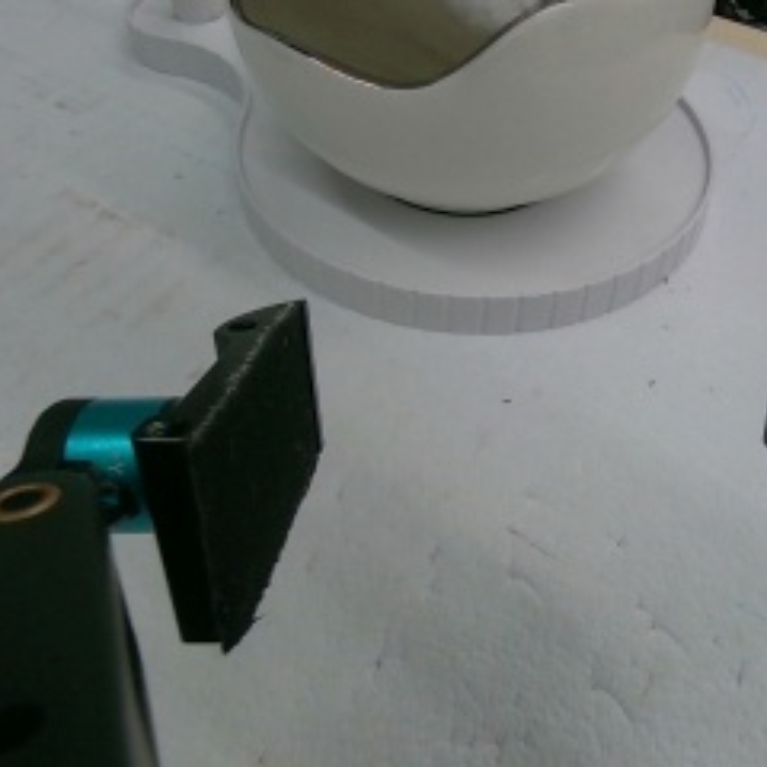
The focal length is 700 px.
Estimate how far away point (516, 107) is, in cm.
16.1
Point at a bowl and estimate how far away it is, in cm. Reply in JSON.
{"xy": [484, 110], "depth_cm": 16.0}
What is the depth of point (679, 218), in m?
0.23
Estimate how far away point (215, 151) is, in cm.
25.3
